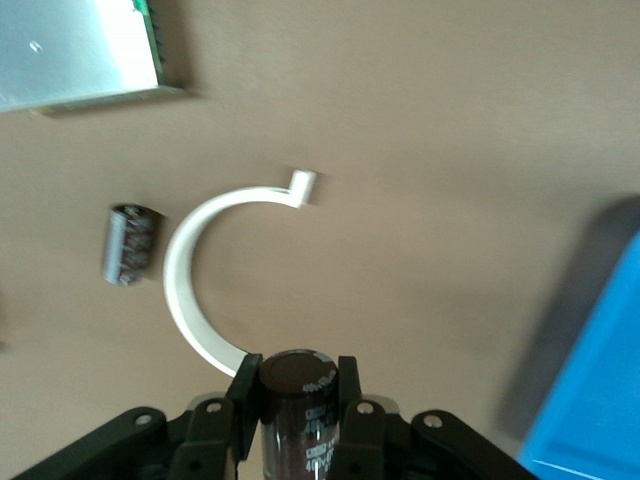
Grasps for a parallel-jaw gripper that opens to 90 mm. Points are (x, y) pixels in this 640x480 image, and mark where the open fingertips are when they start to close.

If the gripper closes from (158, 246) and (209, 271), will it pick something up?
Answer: Yes

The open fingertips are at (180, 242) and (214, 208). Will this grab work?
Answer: No

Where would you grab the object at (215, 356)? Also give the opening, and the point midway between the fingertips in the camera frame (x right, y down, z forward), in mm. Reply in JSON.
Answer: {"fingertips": [[171, 228], [210, 246]], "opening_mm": 35, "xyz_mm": [-107, -6, 313]}

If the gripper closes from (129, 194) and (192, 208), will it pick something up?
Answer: No

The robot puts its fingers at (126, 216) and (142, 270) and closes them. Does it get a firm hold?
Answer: No

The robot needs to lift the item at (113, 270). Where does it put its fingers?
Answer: [[133, 290], [134, 192]]

